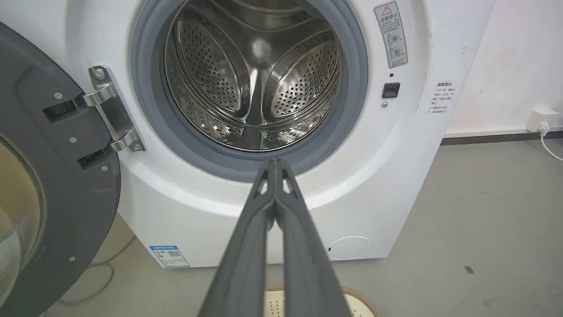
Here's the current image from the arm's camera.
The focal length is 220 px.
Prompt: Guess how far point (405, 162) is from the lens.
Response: 37.1cm.

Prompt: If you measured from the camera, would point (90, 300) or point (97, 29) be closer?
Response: Point (97, 29).

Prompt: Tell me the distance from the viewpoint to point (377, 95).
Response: 32.1cm.

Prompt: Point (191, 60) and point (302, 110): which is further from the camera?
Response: Point (302, 110).

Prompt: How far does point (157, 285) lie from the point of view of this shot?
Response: 57.9cm.

